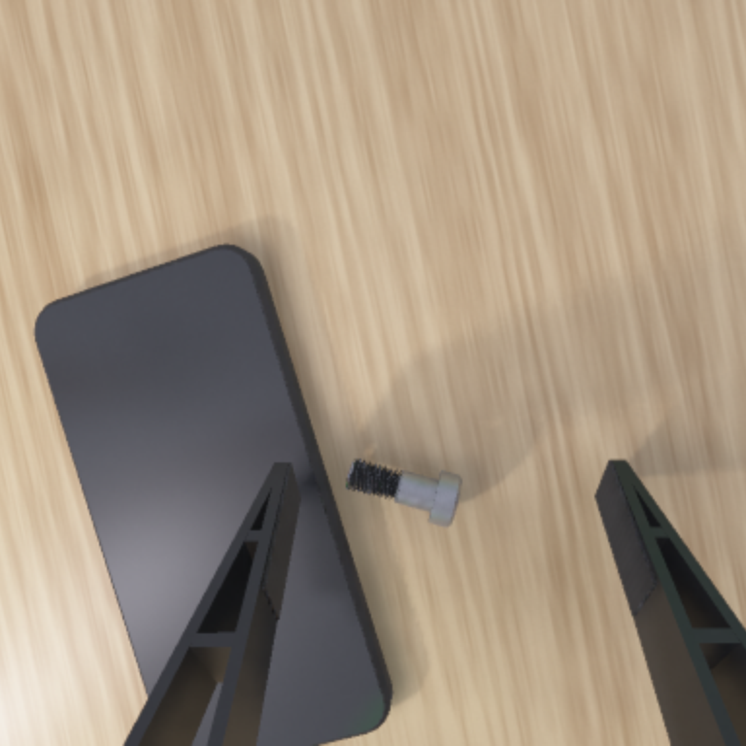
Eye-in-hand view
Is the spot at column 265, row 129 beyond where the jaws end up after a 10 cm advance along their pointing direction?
No
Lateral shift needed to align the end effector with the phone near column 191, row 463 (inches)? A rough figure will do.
Close to 3 in left.
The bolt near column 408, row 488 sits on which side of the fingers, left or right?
My answer: left.
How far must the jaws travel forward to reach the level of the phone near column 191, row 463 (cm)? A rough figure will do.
Around 1 cm forward.
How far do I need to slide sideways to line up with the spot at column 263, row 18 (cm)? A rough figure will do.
Roughly 6 cm left.
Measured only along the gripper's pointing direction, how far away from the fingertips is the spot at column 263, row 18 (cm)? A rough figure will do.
Approx. 10 cm.
